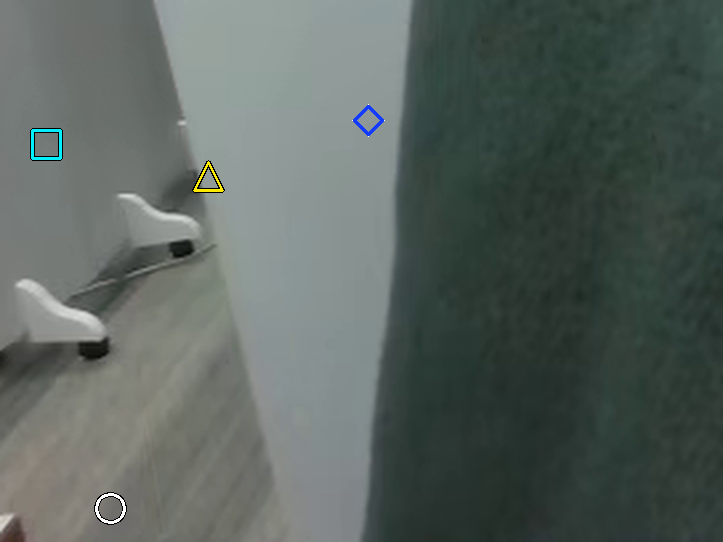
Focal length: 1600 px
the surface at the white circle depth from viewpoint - 2.00 metres
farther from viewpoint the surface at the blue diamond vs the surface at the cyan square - the surface at the cyan square
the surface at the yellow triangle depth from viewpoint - 0.84 metres
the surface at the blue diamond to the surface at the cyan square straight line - 1.74 metres
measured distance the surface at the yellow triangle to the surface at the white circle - 1.22 metres
